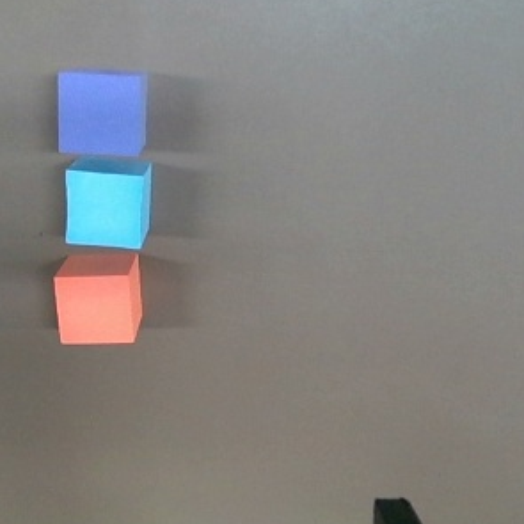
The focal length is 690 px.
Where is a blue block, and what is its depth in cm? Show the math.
Pixel: (109, 189)
Edge pixels: (69, 202), (150, 205)
Apparent size = √((150 − 69)² + (205 − 202)²) = 81 px
Physical size ≈ 6.4 cm
Distance = focal length × physical size / apparent size = 690 × 6.4 / 81 = 54.5 cm
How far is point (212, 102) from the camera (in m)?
0.569
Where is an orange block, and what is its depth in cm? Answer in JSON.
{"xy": [96, 285], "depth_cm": 56.4}
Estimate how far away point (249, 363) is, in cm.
65.0
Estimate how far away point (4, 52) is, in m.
0.557
